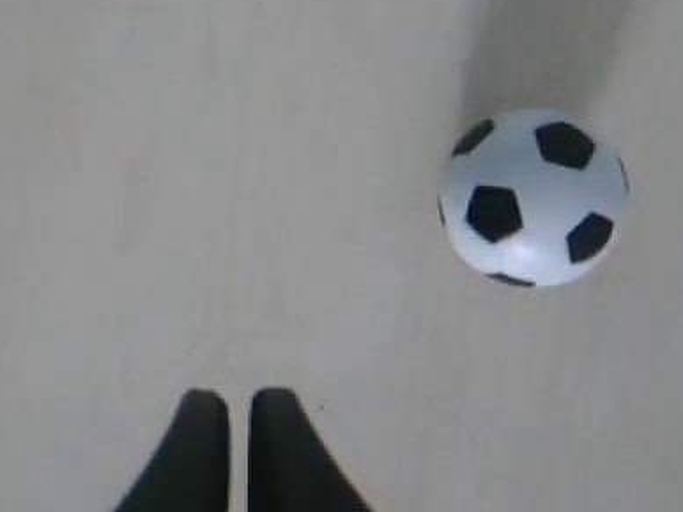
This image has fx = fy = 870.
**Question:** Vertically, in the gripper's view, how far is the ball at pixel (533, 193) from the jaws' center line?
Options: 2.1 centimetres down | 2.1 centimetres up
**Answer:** 2.1 centimetres up

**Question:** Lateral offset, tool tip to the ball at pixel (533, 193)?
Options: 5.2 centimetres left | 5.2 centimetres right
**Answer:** 5.2 centimetres right

